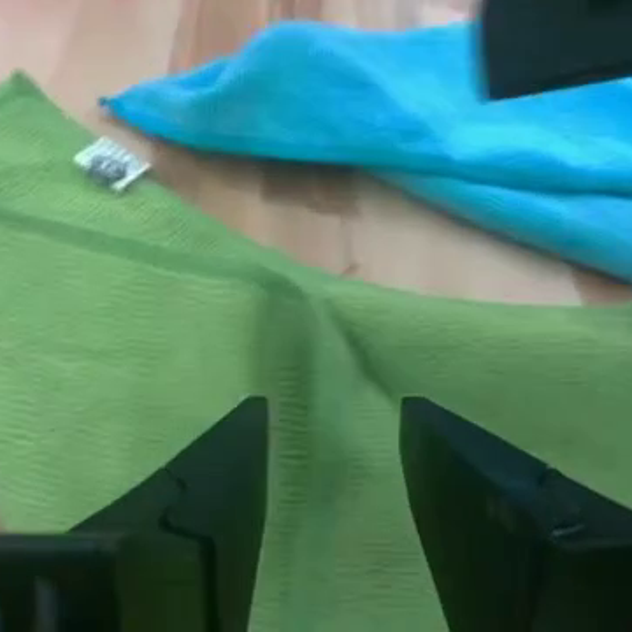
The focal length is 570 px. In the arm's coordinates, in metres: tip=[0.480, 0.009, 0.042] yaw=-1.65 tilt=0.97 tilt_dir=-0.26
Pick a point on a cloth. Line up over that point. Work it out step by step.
Cloth: pixel (97, 316)
Spot straight below the gripper: (269, 500)
Offset right in the picture ≈ -0.054 m
Offset up in the picture ≈ 0.052 m
Picture right, in the arm's axes = (cos(yaw), sin(yaw)) = (cos(-1.65), sin(-1.65)) = (-0.079, -0.997)
Picture up, in the arm's axes = (-sin(yaw), cos(yaw)) = (0.997, -0.079)
Move = offset right · picture right + offset up · picture up = -0.054 · (-0.079, -0.997) + 0.052 · (0.997, -0.079) = (0.056, 0.050) m
Target = tip + move = (0.480, 0.009) + (0.056, 0.050) = (0.536, 0.059) m
Length of the move = √(0.056² + 0.050²) = 0.075 m
Lined up before moving (within 0.02 m)? 0.075 ≥ 0.02, so no
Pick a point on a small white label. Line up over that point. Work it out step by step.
Small white label: pixel (106, 160)
Spot straight below the gripper: (269, 500)
Offset right in the picture ≈ -0.061 m
Offset up in the picture ≈ 0.115 m
Picture right, in the arm's axes = (cos(yaw), sin(yaw)) = (cos(-1.65), sin(-1.65)) = (-0.079, -0.997)
Picture up, in the arm's axes = (-sin(yaw), cos(yaw)) = (0.997, -0.079)
Move = offset right · picture right + offset up · picture up = -0.061 · (-0.079, -0.997) + 0.115 · (0.997, -0.079) = (0.119, 0.052) m
Target = tip + move = (0.480, 0.009) + (0.119, 0.052) = (0.599, 0.061) m
Length of the move = √(0.119² + 0.052²) = 0.130 m
Lined up before moving (within 0.02 m)? 0.130 ≥ 0.02, so no
